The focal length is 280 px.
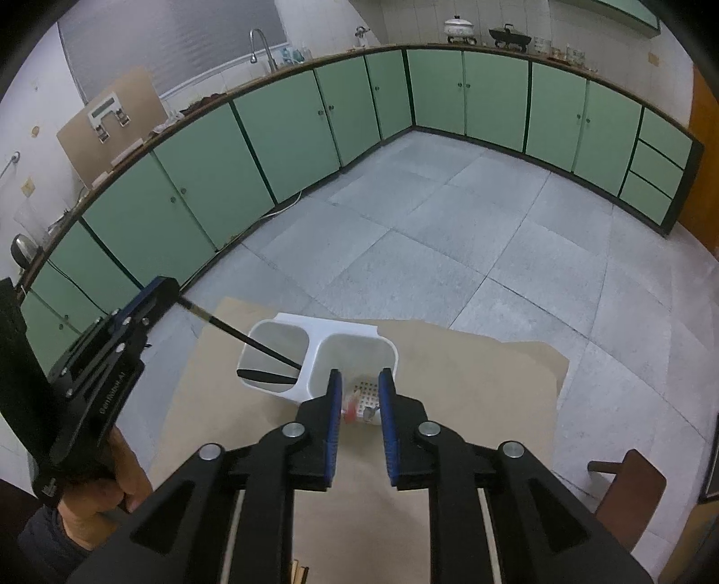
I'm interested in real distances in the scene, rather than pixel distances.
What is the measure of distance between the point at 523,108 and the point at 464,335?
1766 millimetres

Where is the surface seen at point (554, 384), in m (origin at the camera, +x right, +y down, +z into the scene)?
(0.259, 0.104, 0.290)

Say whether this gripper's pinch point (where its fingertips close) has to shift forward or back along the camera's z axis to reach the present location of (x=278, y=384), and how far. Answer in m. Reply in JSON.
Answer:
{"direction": "forward", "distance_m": 0.126}

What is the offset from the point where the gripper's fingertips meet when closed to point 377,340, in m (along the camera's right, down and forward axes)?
(0.015, -0.006, 0.115)

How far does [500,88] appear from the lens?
1.170m

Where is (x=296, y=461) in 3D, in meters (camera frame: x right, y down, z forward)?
(-0.019, 0.047, 0.073)

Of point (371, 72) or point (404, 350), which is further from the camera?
point (371, 72)

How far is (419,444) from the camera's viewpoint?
78mm

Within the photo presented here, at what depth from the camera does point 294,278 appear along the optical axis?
119.8cm

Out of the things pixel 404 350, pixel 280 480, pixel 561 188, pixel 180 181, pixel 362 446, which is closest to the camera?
pixel 280 480

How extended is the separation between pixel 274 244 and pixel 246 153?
0.513 metres

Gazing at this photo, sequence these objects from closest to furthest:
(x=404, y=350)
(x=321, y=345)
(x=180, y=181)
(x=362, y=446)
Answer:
(x=321, y=345), (x=362, y=446), (x=404, y=350), (x=180, y=181)

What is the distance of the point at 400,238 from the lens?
47.93 inches

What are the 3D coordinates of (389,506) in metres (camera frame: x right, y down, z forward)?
(0.035, 0.230, 0.255)

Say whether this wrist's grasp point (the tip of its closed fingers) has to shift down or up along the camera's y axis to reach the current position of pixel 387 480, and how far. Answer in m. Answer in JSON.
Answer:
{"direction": "down", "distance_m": 0.165}

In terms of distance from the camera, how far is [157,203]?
3.125 ft

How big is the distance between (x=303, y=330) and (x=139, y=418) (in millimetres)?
1302

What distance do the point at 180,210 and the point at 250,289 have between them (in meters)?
0.538

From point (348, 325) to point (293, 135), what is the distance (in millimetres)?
1430

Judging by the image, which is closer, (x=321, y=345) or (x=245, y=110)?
(x=321, y=345)

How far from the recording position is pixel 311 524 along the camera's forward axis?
9.94 inches

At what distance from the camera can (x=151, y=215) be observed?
3.142 ft

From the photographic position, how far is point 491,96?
1268 millimetres

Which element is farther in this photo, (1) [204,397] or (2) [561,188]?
(2) [561,188]

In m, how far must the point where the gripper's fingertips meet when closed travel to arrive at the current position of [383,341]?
0.114

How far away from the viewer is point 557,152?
1233mm

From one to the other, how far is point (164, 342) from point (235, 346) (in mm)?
1076
